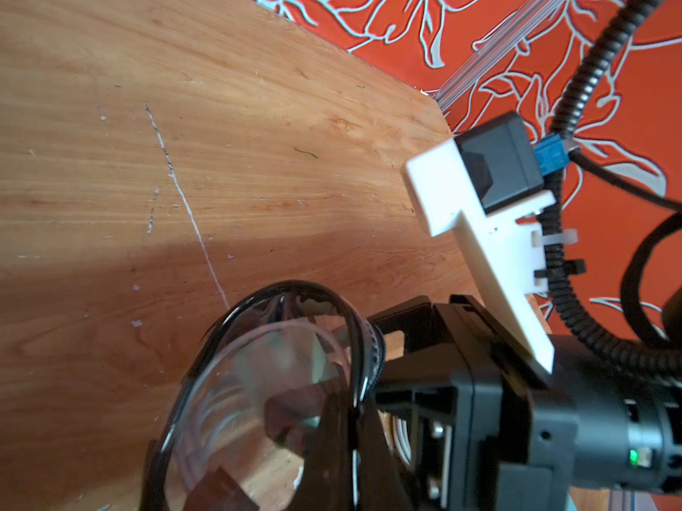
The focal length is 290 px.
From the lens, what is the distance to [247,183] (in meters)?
0.23

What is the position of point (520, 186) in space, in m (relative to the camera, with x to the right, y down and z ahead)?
(0.068, -0.025, 0.105)

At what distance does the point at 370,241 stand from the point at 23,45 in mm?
270

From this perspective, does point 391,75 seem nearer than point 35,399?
No

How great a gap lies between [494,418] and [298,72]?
37.0 cm

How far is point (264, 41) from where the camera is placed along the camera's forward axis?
0.32m

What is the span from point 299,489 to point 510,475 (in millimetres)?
76

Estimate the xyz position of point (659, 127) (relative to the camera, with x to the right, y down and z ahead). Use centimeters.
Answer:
(52.9, -19.9, 43.9)

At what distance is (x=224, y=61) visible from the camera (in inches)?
10.78

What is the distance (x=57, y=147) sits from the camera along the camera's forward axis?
0.547 feet

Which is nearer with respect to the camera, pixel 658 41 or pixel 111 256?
pixel 111 256

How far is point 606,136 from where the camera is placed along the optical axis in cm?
48.8

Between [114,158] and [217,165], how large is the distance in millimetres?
61

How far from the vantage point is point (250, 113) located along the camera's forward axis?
10.52 inches

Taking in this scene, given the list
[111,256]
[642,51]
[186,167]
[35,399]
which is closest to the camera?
[35,399]

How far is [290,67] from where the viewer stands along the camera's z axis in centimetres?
33.4

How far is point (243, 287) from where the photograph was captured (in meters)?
0.20

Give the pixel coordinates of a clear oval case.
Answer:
(253,398)
